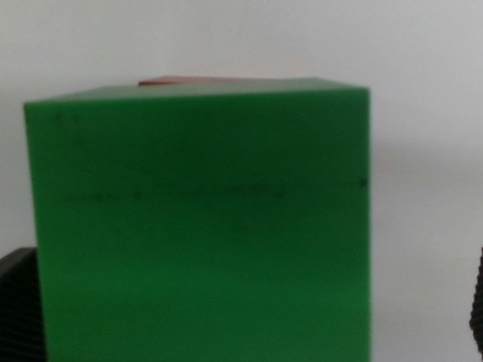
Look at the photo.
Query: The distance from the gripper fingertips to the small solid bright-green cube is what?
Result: About 4.6 cm straight-line.
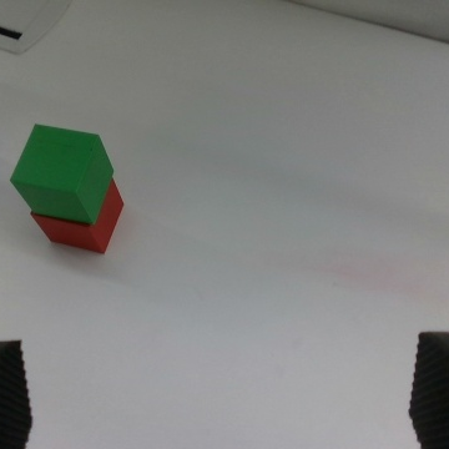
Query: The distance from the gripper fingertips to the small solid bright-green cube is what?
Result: About 30.4 cm straight-line.
